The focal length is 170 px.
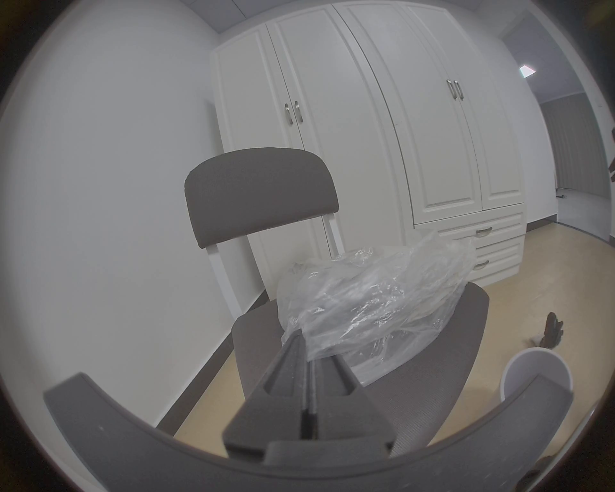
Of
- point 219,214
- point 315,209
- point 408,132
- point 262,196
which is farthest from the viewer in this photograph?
point 408,132

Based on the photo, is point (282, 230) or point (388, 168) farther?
point (282, 230)

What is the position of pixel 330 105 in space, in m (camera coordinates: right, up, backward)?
(0.099, 0.609, -0.576)

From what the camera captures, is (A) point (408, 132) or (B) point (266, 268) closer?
(A) point (408, 132)

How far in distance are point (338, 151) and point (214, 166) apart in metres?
0.514

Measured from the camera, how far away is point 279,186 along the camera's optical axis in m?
0.386

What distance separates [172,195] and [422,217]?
114.7 centimetres

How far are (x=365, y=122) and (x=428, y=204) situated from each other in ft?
1.456

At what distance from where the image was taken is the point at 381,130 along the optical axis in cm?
57.2

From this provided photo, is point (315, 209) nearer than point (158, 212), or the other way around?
point (315, 209)

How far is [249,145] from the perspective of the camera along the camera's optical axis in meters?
0.689

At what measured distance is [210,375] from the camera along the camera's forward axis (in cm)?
59.3

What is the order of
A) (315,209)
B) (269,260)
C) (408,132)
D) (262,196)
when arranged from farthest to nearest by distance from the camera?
(269,260)
(408,132)
(315,209)
(262,196)

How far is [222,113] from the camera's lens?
2.174 feet

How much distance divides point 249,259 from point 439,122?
4.387ft

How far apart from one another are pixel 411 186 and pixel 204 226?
0.757 meters

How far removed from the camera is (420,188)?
0.608 meters

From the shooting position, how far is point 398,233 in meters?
0.683

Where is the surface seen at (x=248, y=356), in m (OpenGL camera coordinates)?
(-0.090, -0.166, -0.217)

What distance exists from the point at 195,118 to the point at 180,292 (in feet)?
3.417

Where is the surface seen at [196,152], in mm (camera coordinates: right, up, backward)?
(-656, 558, -785)

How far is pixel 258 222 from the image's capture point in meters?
0.362

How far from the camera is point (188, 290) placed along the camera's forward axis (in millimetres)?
642
